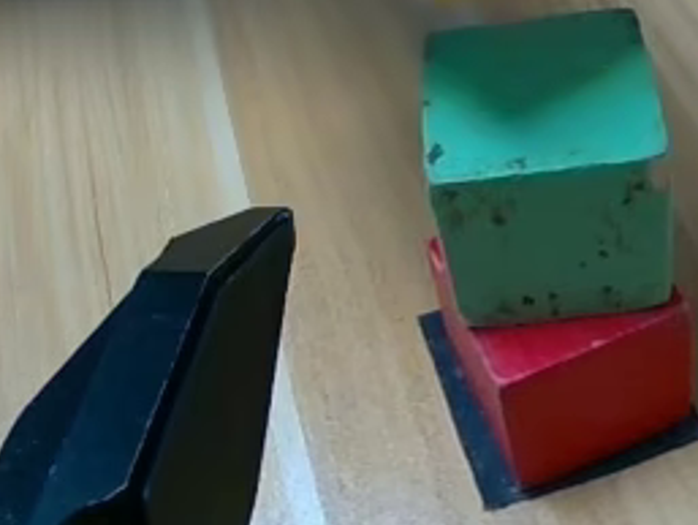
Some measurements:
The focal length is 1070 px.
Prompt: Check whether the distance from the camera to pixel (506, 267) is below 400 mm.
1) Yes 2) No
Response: 1

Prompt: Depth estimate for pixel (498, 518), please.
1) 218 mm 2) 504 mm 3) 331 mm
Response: 1

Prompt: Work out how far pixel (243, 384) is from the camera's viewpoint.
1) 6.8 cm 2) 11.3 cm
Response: 2

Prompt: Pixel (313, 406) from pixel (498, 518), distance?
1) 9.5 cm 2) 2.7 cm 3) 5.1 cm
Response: 3

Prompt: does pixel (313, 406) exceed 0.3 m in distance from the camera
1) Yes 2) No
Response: 2

